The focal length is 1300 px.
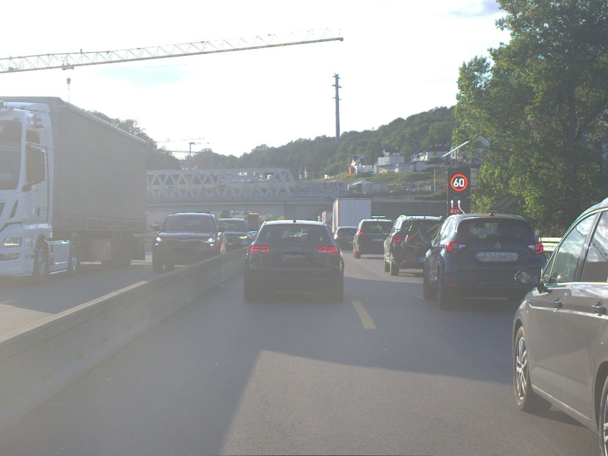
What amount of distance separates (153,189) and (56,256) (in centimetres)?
1358

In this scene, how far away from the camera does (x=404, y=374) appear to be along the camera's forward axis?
12.2 m

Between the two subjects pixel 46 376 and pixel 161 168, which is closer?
pixel 46 376

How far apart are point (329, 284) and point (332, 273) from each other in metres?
0.19

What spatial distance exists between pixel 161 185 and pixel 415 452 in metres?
35.4

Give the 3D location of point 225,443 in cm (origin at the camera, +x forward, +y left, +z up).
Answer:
(846, 51, -139)

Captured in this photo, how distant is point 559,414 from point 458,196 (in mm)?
66780

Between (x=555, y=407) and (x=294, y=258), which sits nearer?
(x=555, y=407)

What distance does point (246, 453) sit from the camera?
8.11 metres

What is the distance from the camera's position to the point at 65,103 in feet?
96.7

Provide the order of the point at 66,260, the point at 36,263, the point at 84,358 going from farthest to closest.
the point at 66,260 > the point at 36,263 > the point at 84,358

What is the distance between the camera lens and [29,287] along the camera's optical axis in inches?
1034

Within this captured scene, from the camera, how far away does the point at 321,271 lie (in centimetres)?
2091

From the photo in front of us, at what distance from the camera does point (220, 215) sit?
38308mm

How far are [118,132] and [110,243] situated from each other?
309 centimetres

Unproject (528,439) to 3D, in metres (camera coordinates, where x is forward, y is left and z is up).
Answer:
(8.68, -1.50, -1.40)

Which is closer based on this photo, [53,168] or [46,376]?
[46,376]

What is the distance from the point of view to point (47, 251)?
27002mm

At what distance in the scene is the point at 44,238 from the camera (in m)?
26.9

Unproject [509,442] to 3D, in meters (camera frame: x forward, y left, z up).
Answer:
(8.57, -1.36, -1.40)

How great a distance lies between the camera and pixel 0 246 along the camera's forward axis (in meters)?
26.9

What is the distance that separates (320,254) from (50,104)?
10849 mm

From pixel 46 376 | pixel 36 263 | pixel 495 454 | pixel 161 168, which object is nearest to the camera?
pixel 495 454
